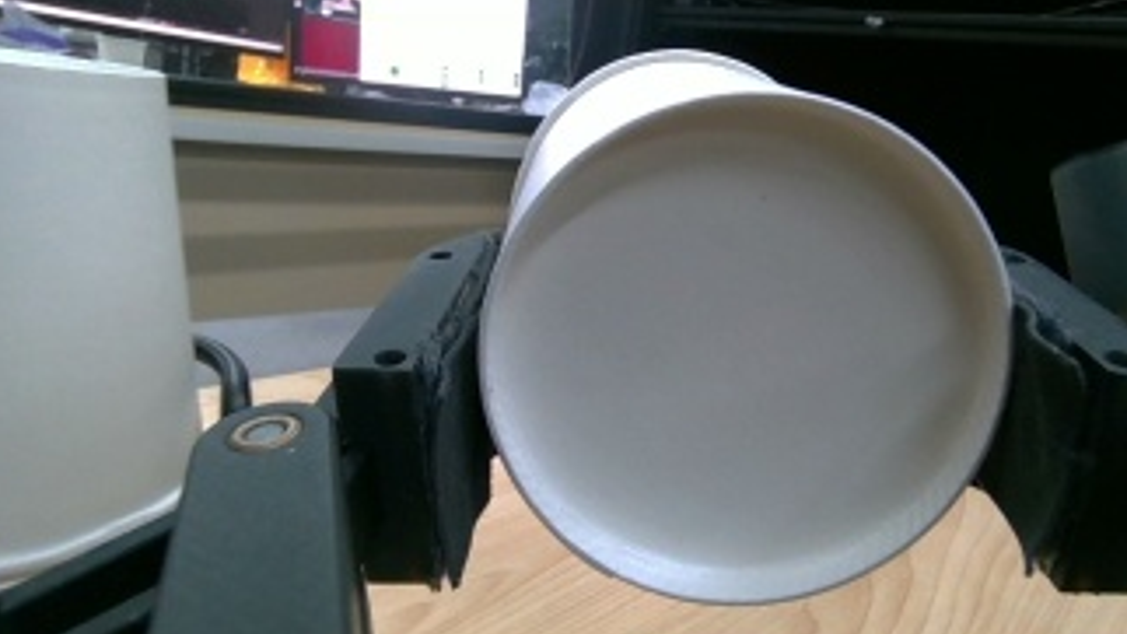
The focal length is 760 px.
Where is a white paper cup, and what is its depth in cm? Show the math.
Pixel: (747, 320)
Edges: (497, 262), (991, 427)
Apparent size = sqrt((991 - 497)**2 + (427 - 262)**2) = 521 px
Real size ~ 5.8 cm
Depth = focal length * real size / apparent size = 760 * 5.8 / 521 = 8.5 cm
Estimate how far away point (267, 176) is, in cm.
147.5
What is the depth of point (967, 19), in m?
1.12
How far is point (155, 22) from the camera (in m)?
1.55
